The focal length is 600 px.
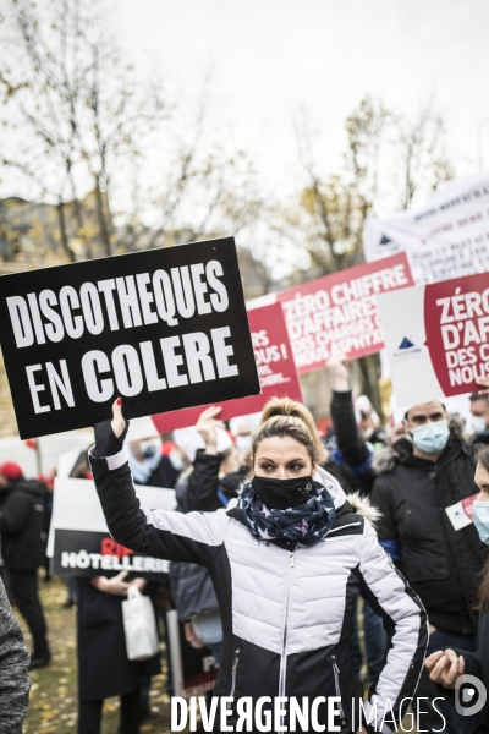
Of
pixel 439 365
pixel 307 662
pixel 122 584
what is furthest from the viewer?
pixel 122 584

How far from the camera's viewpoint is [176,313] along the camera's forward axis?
2.75m

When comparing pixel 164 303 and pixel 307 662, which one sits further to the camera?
pixel 164 303

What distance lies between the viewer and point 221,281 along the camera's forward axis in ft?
9.09

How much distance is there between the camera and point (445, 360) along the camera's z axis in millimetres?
3445

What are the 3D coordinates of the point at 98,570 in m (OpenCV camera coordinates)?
(-1.01, 1.40, 4.12)

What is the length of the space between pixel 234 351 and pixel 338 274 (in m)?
2.22

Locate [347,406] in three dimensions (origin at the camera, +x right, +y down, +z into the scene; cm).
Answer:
(59, 23, 343)

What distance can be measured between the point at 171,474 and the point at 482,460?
13.6 feet

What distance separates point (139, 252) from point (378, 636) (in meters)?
3.67

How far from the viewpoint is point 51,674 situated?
6.18 m

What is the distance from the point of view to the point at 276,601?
7.52ft

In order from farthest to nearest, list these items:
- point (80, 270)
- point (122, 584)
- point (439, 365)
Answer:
point (122, 584)
point (439, 365)
point (80, 270)

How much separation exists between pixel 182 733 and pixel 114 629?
113 centimetres

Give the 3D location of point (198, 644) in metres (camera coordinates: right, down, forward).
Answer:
(-0.32, 1.94, 4.19)

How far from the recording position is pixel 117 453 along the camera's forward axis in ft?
8.00

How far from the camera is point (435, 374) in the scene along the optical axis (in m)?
3.43

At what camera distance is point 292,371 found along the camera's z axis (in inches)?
152

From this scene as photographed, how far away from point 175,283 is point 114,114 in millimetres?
8845

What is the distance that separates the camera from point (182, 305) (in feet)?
9.02

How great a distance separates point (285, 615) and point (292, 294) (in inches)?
124

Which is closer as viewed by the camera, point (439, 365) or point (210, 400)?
point (210, 400)

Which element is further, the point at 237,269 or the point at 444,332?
the point at 444,332
